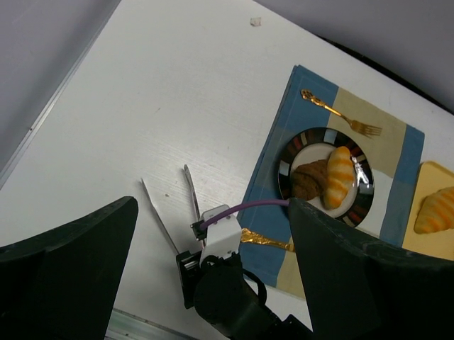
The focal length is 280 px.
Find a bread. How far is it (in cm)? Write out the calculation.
Position in the image: (435, 216)
Endpoints: (434, 193), (434, 231)
Apparent size = 231 - 193 = 38 px
Actual size ≈ 8.7 cm
Distance from the camera = focal length × actual size / apparent size = 280 × 8.7 / 38 = 64.1 cm
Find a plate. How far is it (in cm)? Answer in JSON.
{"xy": [313, 144], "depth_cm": 58.5}
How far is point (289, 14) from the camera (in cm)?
65.2
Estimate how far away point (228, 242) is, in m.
0.364
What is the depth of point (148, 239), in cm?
49.1
